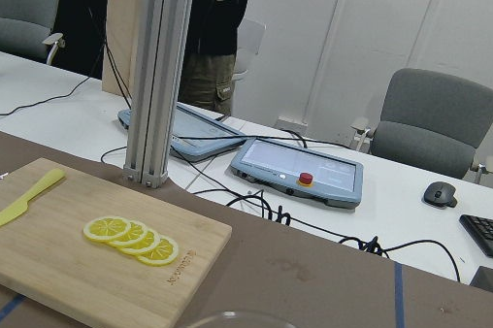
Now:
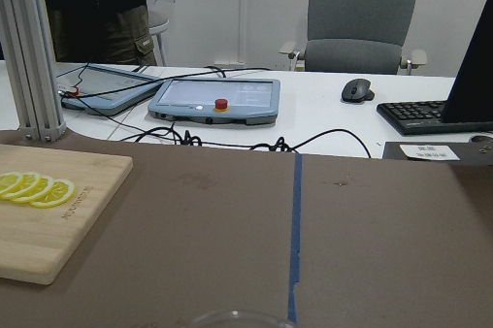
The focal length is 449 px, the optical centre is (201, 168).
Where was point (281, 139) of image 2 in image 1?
[376, 239]
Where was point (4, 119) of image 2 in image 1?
[87, 141]
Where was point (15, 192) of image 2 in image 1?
[123, 241]
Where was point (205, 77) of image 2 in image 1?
[287, 143]
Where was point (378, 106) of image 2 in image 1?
[462, 216]
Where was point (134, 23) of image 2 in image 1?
[220, 69]
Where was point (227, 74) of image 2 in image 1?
[308, 144]
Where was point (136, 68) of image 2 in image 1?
[219, 117]
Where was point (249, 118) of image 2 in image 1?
[331, 200]
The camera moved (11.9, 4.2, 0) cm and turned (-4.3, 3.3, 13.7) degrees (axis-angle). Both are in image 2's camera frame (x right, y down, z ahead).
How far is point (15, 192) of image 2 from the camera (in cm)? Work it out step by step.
Match in image 1: (123, 241)
Lens distortion: small
Without the rotation = (123, 241) rotated by (4.3, -3.3, -13.7) degrees = (113, 227)
Parallax in x = 113 - 15 = 98 px
Pixels from centre = 113 - 201 = -88 px
Depth = (focal length · move right - pixels from centre · move ahead) / parallax = (449 · 11.9 - (-88) · 0) / 98 = (5343.1 - 0) / 98 = 5343.1 / 98 = 54.5 cm
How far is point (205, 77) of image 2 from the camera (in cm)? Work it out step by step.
Match in image 1: (287, 143)
Lens distortion: small
Without the rotation = (287, 143) rotated by (4.3, -3.3, -13.7) degrees = (249, 93)
Parallax in x = 249 - 205 = 44 px
Pixels from centre = 249 - 201 = 48 px
Depth = (focal length · move right - pixels from centre · move ahead) / parallax = (449 · 11.9 - 48 · 0) / 44 = (5343.1 - 0) / 44 = 5343.1 / 44 = 121.4 cm
